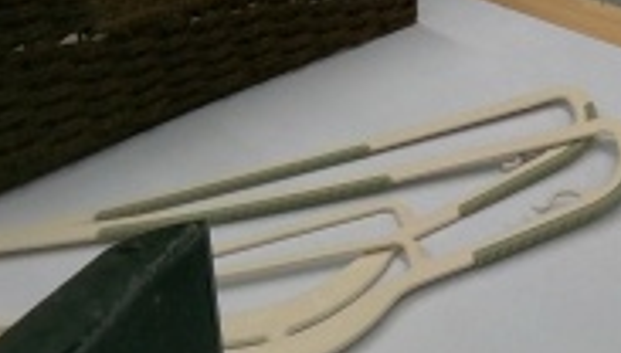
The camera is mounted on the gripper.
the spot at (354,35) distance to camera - 52.8 cm
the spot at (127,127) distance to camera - 46.8 cm
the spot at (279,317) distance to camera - 32.6 cm
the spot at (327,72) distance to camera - 50.9 cm
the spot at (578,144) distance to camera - 38.5 cm
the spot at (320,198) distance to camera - 39.2 cm
